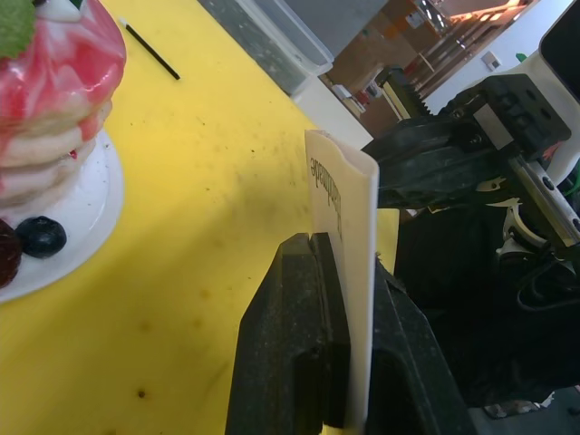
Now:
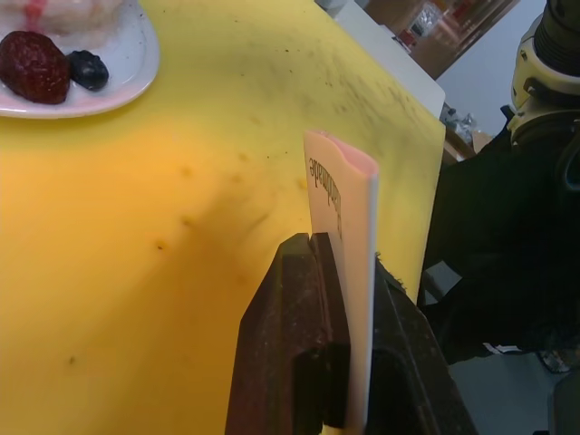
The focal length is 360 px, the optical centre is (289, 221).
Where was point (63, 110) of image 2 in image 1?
[10, 294]
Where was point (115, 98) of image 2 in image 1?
[71, 260]
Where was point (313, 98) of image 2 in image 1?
[276, 203]
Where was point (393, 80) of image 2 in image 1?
hidden
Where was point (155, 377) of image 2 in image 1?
out of view
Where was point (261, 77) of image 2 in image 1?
[226, 188]
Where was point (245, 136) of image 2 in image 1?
[208, 266]
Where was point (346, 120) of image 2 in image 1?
[308, 223]
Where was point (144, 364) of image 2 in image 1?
out of view
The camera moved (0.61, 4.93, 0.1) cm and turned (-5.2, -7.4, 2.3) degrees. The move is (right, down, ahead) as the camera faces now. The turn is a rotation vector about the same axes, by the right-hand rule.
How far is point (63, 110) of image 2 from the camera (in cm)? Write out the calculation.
In image 1: (10, 294)
Lens distortion: small
Without the rotation = (10, 294) rotated by (5.2, 7.4, -2.3) degrees = (83, 265)
Parallax in y = 265 - 110 = 155 px
Pixels from centre = 265 - 221 = 44 px
Depth = (focal length * move down - pixels from centre * move ahead) / parallax = (360 * 4.93 - 44 * 0.1) / 155 = (1774.8 - 4.4) / 155 = 1770.4 / 155 = 11.4 cm
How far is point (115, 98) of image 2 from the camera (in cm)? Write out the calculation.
In image 1: (71, 260)
Lens distortion: small
Without the rotation = (71, 260) rotated by (5.2, 7.4, -2.3) degrees = (132, 233)
Parallax in y = 233 - 98 = 135 px
Pixels from centre = 233 - 221 = 12 px
Depth = (focal length * move down - pixels from centre * move ahead) / parallax = (360 * 4.93 - 12 * 0.1) / 135 = (1774.8 - 1.2) / 135 = 1773.6 / 135 = 13.1 cm
